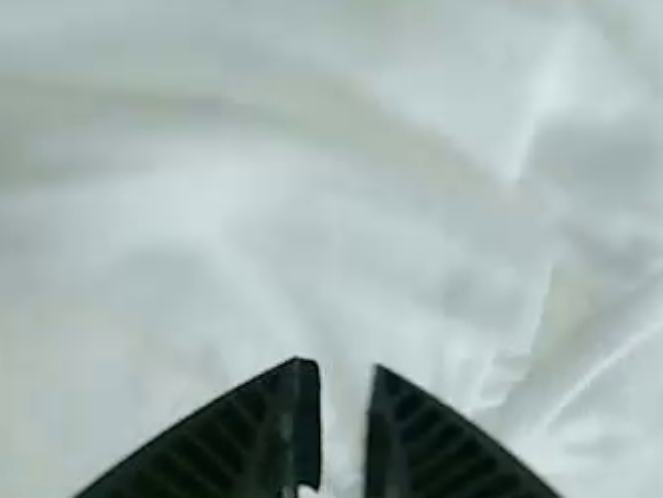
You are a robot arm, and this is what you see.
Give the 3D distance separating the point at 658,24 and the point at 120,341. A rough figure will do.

13 cm

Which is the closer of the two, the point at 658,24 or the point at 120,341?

the point at 658,24

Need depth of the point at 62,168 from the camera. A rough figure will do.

19 cm

